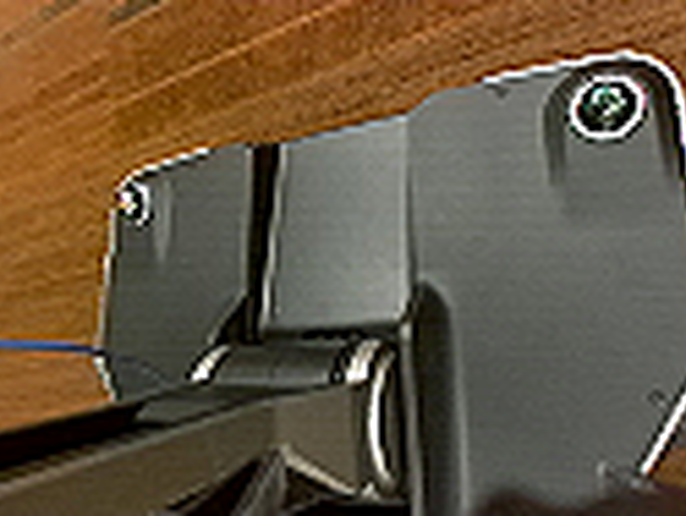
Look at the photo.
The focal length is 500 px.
Quick one: point (419,414) or the wooden floor seen at (24,167), which is farther out from the camera?
the wooden floor seen at (24,167)
what is distance of point (41,172) to the camera
1.090 meters
What's the as-the-crow-flies distance from point (419,414) to the wooden floor seen at (24,167)?
1.075 meters
Determine whether point (622,381) is positioned farther from the camera than point (227,310). Yes or no?
no
